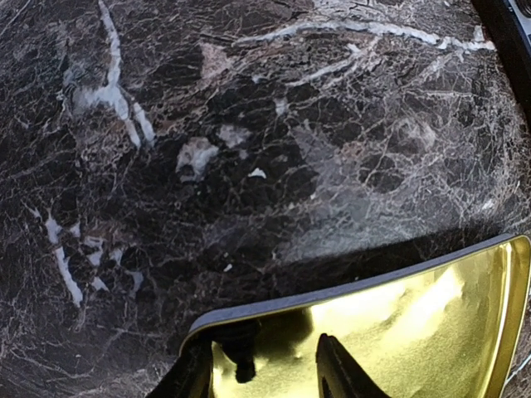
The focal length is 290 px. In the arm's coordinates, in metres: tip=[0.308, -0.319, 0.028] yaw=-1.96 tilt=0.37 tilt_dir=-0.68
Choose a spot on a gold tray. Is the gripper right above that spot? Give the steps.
Gold tray: at (430, 327)
Spot straight below the gripper: (262, 339)
Error right in the picture ~ 0.080 m
Error up in the picture ~ -0.010 m (measured parallel to the ground, though from here the point appears above the landing spot)
Picture right, in the arm's axes = (cos(yaw), sin(yaw)) = (cos(-1.96), sin(-1.96)) = (-0.379, -0.925)
Picture up, in the arm's axes = (-sin(yaw), cos(yaw)) = (0.925, -0.379)
Move = error right * picture right + error up * picture up = 0.080 * (-0.379, -0.925) + (-0.010) * (0.925, -0.379) = (-0.040, -0.070) m
Target = tip + move = (0.308, -0.319) + (-0.040, -0.070) = (0.268, -0.389) m
Length of the move = sqrt((-0.040)**2 + (-0.070)**2) = 0.081 m
Lined up (within 0.02 m)? 0.081 >= 0.02, so no
